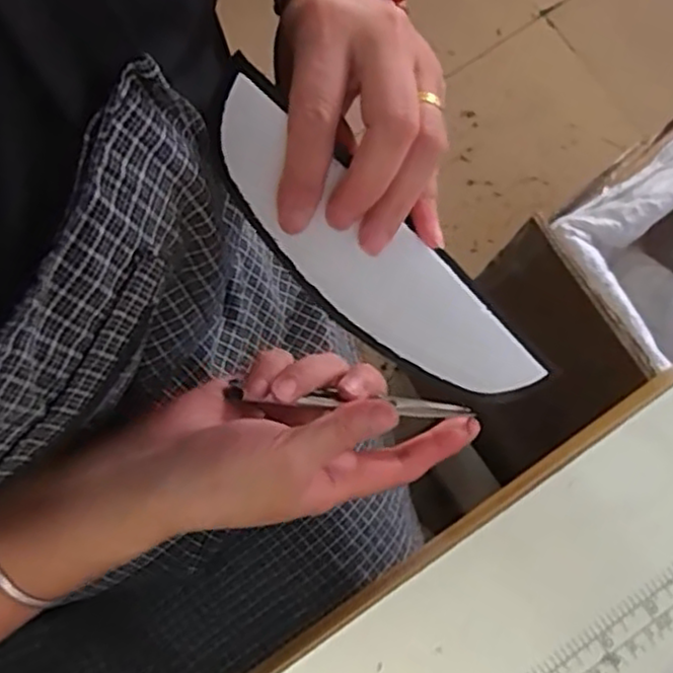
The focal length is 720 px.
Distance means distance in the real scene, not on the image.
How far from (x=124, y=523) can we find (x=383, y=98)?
205 millimetres

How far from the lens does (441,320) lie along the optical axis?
1.061ft

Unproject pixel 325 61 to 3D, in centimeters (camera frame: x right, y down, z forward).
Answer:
(-0.4, -10.3, 26.9)

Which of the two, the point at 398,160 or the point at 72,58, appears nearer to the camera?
the point at 72,58

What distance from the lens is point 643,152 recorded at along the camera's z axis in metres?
0.80

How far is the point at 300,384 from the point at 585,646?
17.2 cm

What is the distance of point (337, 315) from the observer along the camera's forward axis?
1.052 feet

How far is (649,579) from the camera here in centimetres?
32.1

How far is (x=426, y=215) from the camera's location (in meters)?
0.30

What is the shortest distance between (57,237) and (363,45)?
13.5 centimetres

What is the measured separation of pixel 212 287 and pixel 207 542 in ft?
0.70

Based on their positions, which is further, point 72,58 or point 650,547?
point 650,547

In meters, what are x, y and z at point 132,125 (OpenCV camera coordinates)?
(-0.067, -0.070, 0.236)

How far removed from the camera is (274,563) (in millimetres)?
492

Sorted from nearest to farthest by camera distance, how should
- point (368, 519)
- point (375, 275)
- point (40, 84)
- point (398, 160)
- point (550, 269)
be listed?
point (40, 84), point (398, 160), point (375, 275), point (368, 519), point (550, 269)

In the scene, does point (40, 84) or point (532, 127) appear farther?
point (532, 127)

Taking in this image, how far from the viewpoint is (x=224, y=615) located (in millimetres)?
511

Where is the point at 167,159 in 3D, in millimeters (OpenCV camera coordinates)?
(-60, -63, 255)

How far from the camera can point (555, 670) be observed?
1.030 feet

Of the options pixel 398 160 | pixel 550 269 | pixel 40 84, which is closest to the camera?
pixel 40 84

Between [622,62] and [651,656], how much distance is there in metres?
1.16

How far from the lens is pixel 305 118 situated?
10.49 inches
